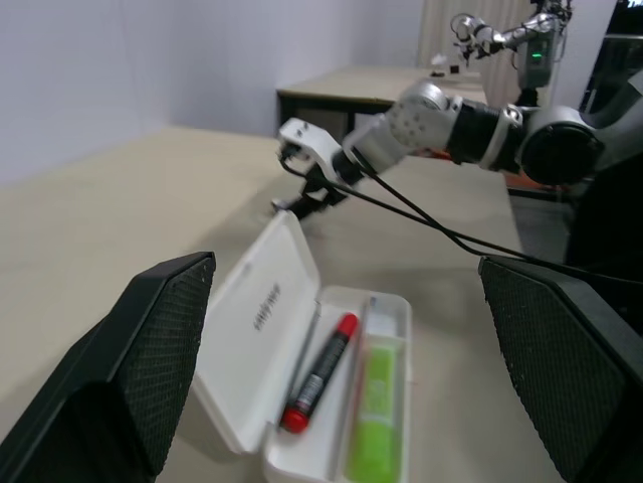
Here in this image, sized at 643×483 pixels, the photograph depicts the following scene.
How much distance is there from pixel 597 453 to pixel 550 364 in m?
0.015

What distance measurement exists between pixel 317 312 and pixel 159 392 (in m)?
0.293

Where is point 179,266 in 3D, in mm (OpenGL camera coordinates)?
(-30, -5, -85)

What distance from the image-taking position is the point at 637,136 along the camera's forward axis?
346mm

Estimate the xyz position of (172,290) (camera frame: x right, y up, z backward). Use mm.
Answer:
(-28, -9, -75)

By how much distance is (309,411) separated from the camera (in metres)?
0.258

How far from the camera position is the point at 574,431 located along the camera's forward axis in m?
0.066

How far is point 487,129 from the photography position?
386 millimetres

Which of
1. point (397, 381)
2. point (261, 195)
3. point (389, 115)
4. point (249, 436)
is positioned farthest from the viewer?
point (261, 195)

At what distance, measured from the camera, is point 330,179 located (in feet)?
1.501

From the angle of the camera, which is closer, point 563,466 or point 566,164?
point 563,466

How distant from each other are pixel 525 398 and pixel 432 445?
204 mm

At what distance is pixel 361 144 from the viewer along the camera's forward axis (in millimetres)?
445

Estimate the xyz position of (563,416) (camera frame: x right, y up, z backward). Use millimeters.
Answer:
(43, -31, -69)

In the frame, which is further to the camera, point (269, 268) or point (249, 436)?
point (269, 268)

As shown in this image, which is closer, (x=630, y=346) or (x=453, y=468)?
(x=630, y=346)

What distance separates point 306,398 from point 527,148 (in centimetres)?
29.9

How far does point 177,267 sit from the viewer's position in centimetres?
8.4

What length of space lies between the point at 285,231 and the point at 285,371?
117 mm

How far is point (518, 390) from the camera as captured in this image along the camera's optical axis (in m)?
0.084

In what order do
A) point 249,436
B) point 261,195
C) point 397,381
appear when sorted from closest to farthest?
point 249,436, point 397,381, point 261,195

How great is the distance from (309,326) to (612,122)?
1.075ft

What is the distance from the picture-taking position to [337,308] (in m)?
0.370
